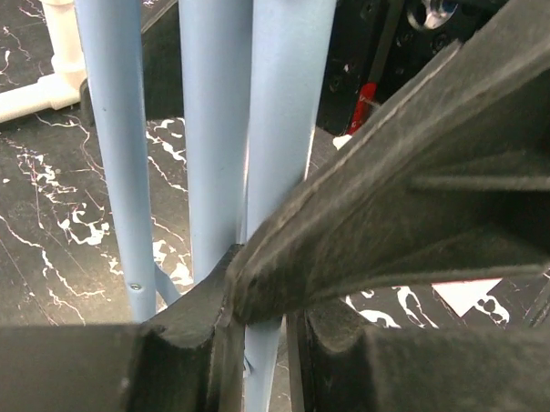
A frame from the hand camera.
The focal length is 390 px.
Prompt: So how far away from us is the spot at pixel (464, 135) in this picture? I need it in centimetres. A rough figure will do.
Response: 7 centimetres

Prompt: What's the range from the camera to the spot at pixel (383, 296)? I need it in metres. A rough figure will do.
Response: 0.37 metres

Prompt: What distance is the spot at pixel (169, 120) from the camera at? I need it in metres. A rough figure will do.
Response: 0.44 metres

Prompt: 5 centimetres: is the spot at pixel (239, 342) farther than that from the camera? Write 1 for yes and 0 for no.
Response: 1

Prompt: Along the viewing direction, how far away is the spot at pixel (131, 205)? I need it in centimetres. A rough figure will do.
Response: 13 centimetres

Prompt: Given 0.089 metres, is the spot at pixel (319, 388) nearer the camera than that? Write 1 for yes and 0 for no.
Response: 1

